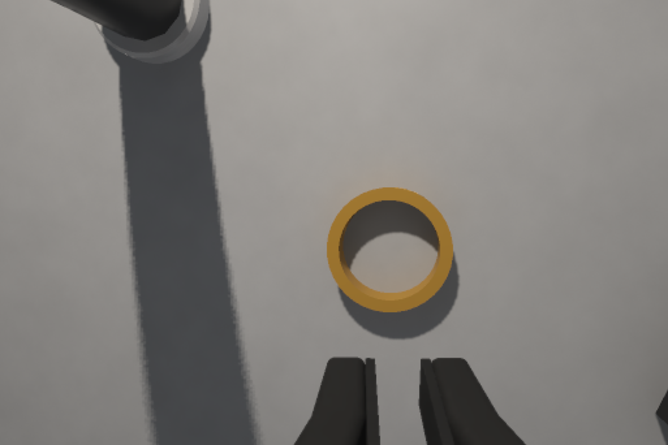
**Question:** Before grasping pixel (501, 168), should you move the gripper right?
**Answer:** yes

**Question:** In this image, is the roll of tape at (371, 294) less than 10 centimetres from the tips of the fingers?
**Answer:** no

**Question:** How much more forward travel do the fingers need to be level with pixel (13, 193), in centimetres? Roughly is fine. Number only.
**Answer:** 30

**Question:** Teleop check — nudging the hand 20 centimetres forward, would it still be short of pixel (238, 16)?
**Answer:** yes

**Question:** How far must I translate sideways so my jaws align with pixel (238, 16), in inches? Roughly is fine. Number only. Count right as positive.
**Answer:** -4

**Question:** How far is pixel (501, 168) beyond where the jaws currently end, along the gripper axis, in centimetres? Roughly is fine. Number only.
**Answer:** 26

